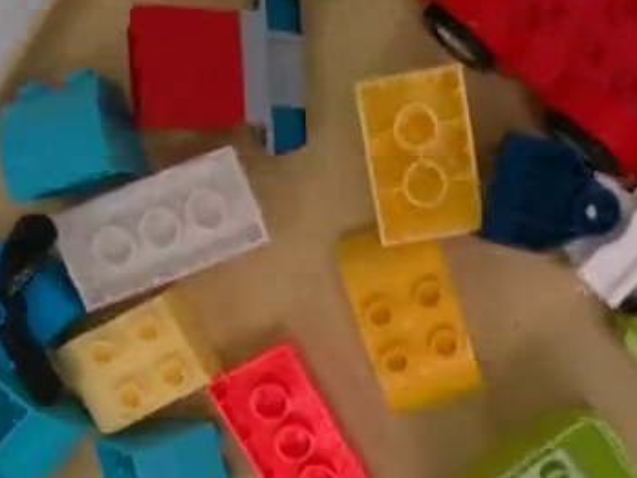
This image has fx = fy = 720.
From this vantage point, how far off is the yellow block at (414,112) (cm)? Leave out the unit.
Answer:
21.1
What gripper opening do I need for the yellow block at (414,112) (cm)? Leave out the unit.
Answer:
3.2
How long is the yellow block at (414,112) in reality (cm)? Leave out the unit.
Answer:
4.8
